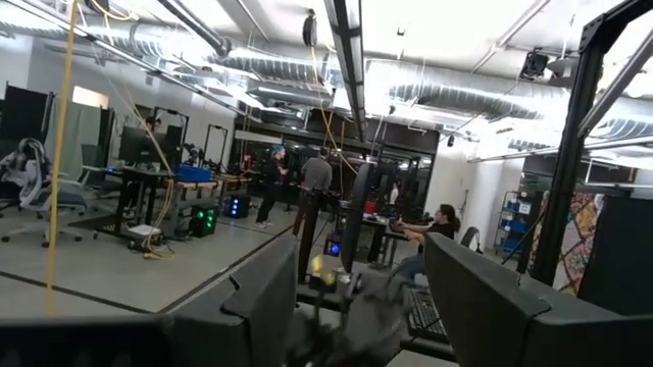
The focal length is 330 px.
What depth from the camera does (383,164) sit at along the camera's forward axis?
561.4cm

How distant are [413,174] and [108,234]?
4.493 metres

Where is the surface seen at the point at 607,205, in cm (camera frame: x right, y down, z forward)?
(262.0, 17.5, 307.4)

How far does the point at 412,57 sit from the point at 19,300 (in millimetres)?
4532

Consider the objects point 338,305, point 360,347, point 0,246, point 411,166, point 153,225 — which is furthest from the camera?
point 411,166

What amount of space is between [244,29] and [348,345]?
4645 mm

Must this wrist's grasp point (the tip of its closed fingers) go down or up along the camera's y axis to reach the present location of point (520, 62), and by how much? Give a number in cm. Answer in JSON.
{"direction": "up", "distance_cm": 144.2}

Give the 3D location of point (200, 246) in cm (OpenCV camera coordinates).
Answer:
(-172.1, 79.5, 440.7)

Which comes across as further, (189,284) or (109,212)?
(109,212)

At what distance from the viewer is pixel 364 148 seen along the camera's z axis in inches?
223.93

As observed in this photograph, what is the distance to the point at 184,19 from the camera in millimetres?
3727

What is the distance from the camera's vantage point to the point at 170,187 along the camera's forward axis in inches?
169.87

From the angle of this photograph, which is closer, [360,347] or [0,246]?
[360,347]

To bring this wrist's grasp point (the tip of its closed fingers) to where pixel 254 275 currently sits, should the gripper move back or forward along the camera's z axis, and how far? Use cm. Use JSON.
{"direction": "back", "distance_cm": 3.7}

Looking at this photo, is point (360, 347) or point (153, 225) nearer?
point (360, 347)

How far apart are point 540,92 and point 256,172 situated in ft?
14.472

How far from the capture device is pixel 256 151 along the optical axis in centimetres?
589.0

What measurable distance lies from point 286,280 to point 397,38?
13.687ft

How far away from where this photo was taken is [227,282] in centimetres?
6.9

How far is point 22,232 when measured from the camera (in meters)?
3.596

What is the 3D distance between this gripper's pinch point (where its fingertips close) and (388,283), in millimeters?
372

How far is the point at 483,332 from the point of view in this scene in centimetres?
7.4

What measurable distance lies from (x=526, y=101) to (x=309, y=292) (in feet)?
13.175

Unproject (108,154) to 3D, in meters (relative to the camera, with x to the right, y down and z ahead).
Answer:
(-3.307, -0.486, 4.912)

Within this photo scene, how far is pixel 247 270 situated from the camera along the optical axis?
0.247 ft

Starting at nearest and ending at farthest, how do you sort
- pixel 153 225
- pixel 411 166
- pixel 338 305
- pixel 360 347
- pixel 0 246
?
pixel 360 347 < pixel 338 305 < pixel 0 246 < pixel 153 225 < pixel 411 166

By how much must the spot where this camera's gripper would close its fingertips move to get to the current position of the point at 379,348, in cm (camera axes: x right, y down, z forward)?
(4.9, 17.1, 27.7)
